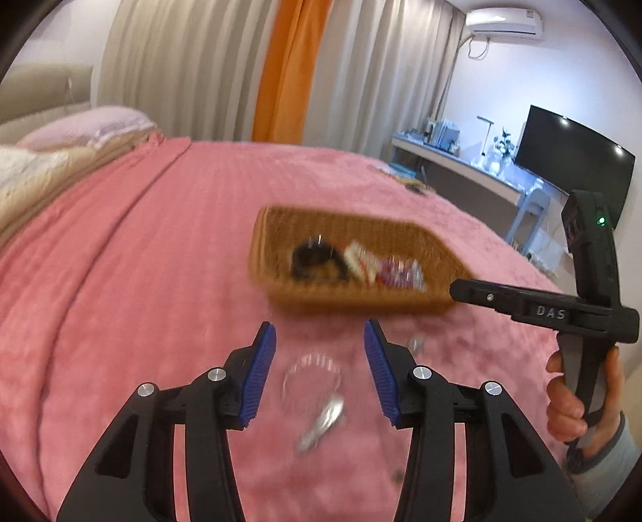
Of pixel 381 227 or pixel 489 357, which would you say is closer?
pixel 489 357

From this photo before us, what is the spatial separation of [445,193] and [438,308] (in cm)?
216.6

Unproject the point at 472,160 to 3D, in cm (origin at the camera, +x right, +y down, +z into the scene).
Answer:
(138.0, -95.3, 178.9)

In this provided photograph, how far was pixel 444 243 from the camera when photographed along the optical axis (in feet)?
1.205

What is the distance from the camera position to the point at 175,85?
4.108ft

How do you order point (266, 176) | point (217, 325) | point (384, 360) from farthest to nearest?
1. point (266, 176)
2. point (217, 325)
3. point (384, 360)

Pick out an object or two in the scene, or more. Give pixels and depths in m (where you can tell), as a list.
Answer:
- dark screen (574,153)
- wicker basket (401,237): 0.411 m
- clear bracelet (312,378)
- silver clip (323,422): 0.171 m
- desk (454,165): 1.454 m

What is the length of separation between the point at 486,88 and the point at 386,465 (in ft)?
8.595

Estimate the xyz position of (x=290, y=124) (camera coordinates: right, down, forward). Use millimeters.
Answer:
(-241, -1143, 1764)

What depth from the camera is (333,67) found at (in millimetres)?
1570

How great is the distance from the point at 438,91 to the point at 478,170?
1.343 metres

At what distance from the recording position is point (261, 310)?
0.883 ft

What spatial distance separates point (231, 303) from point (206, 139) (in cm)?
186.5

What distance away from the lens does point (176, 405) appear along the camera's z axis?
62 mm

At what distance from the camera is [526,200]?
1035 millimetres

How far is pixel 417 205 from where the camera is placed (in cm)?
74.8

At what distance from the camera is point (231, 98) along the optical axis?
4.805 ft

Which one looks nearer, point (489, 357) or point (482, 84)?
point (489, 357)
